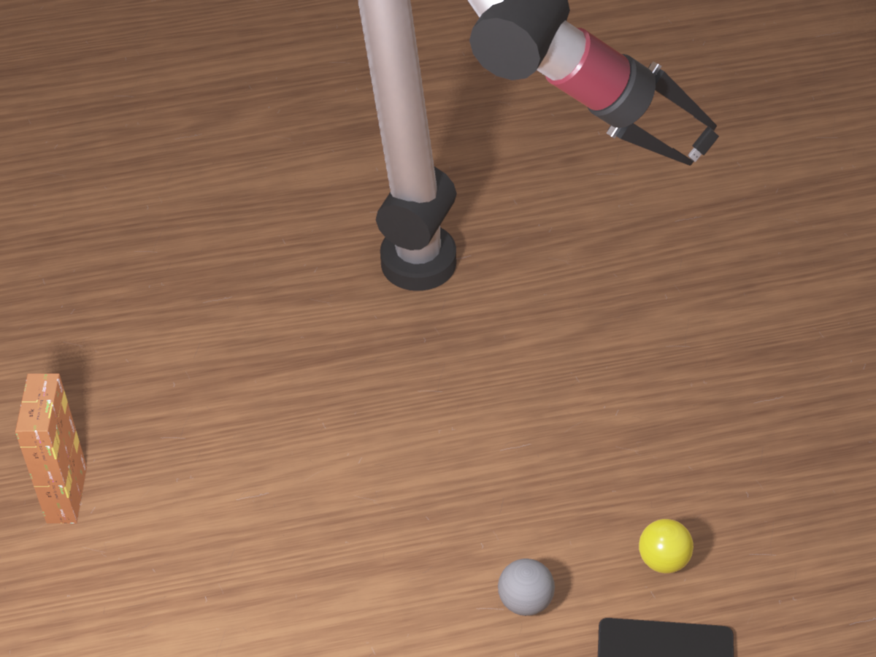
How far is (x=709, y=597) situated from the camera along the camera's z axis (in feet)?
6.625

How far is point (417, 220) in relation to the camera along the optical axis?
2.245m

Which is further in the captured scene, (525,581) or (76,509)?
(76,509)

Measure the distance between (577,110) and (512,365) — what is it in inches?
20.24

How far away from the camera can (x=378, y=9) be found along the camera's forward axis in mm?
2019

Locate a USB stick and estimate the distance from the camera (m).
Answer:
(703, 144), 1.992 m

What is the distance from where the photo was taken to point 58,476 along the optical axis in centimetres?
203.0

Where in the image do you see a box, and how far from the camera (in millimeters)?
(51, 447), 1987 millimeters

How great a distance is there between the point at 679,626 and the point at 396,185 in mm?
681

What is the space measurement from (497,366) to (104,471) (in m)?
0.531

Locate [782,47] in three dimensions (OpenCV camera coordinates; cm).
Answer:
(54.3, -44.2, 267.2)

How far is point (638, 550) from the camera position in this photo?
2065mm

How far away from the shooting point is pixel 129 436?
2193 millimetres

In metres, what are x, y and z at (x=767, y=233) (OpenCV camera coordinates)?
(0.468, -0.134, 2.408)

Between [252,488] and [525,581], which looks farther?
[252,488]

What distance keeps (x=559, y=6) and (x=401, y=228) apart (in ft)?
1.751

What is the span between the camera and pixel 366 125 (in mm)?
2572

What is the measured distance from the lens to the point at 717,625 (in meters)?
1.984

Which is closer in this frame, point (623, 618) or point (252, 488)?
point (623, 618)
